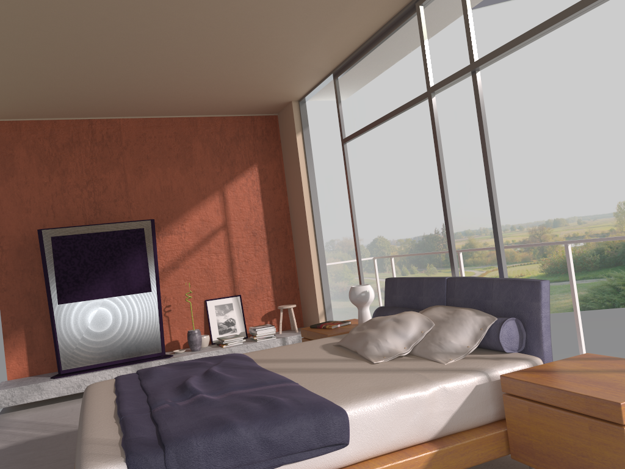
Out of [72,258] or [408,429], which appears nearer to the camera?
[408,429]

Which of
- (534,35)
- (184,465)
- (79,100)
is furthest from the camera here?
(79,100)

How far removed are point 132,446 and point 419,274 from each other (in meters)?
21.6

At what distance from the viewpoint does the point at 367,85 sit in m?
23.7

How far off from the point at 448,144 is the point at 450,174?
4.12 ft

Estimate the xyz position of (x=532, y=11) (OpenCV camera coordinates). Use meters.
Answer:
(8.81, -8.93, 21.66)

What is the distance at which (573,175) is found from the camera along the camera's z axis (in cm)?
2124

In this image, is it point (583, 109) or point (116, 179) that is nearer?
point (116, 179)

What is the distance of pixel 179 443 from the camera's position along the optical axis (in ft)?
6.75

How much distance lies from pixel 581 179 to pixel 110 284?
65.6 feet

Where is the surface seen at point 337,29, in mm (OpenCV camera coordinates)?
(218, -1802, 4764)

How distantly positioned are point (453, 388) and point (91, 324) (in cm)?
450

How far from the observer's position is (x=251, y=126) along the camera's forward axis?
717 cm

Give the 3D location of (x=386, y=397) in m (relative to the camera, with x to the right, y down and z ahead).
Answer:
(0.33, 0.73, 2.41)

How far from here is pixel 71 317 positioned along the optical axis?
18.9 ft

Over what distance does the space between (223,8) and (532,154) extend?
20.0 meters

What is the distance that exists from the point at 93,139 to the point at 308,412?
5240 millimetres

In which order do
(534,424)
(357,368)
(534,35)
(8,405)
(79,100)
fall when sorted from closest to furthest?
(534,424), (357,368), (534,35), (8,405), (79,100)

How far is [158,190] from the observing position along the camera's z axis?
21.8ft

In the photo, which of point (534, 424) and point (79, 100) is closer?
point (534, 424)

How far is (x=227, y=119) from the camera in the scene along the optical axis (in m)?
7.05

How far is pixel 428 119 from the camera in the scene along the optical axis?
22899mm

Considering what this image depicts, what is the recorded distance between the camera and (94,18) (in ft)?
13.2
